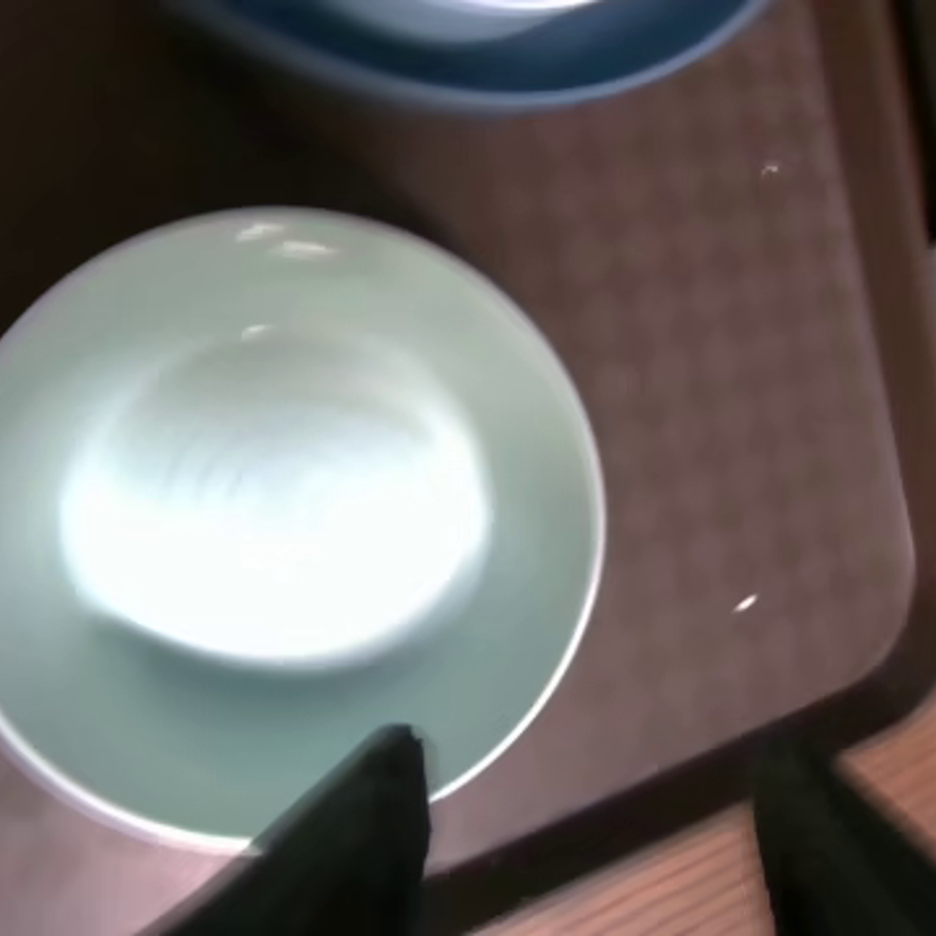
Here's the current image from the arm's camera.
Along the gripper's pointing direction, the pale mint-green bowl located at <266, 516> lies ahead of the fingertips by 100 mm.
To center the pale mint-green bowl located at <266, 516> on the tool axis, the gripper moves 72 mm left and 23 mm down.
